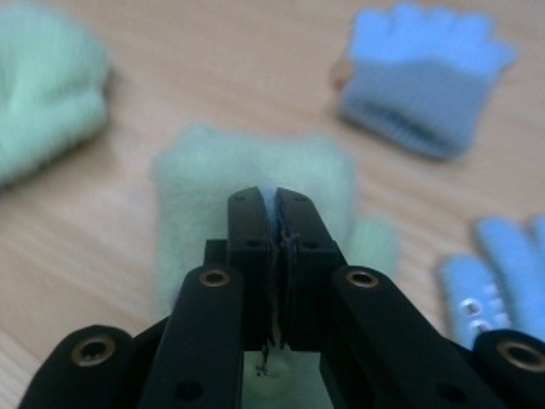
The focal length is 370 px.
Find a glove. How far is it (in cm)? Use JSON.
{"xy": [424, 55], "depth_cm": 19.2}
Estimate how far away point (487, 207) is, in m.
0.156
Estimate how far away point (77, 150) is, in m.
0.151
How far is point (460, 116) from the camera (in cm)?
16.0
